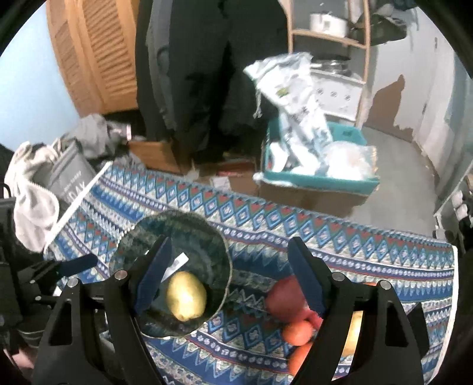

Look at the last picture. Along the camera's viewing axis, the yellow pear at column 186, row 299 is 22.5 cm out.
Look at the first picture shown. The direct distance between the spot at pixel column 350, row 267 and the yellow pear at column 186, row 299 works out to 29.3 cm.
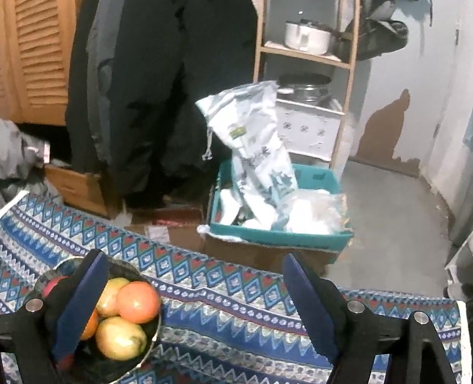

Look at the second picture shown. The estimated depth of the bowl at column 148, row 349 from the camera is 27.5 cm.
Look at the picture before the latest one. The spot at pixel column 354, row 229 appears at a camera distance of 29.2 cm.
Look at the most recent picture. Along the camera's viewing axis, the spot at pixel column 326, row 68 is 89.1 cm out.
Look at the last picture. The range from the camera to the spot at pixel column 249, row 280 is 42.1 cm.
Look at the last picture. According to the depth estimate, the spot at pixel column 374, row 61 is 121.1 cm from the camera.
